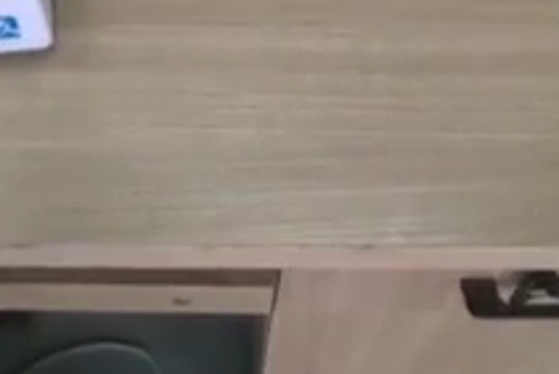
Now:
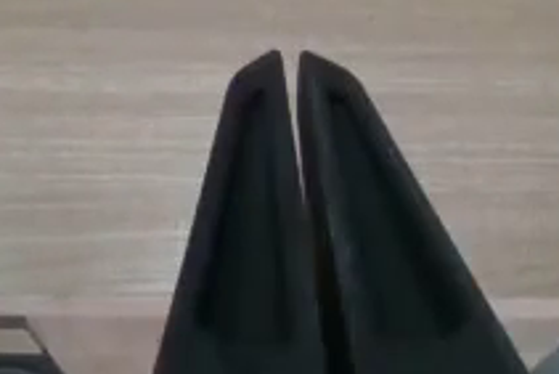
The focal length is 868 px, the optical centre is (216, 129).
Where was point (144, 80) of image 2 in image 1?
[404, 42]
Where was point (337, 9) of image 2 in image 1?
out of view
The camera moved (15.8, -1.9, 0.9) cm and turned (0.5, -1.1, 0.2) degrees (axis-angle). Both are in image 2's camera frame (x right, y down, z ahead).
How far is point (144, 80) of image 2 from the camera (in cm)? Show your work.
Same point in image 1: (404, 42)
Lens distortion: small
Corrected for the turn = (404, 42) rotated by (-0.5, 1.1, -0.2) degrees = (421, 49)
Shift in x = 421 - 144 = 277 px
Pixels from centre = 421 - 216 = 205 px
Depth = (focal length · move right - pixels from centre · move ahead) / shift = (868 · 15.8 - 205 · 0.9) / 277 = (13714.4 - 184.5) / 277 = 13529.9 / 277 = 48.8 cm
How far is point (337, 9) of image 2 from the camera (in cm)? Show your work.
Same point in image 1: out of view, so can't triangulate
Depth ≈ 51.1 cm
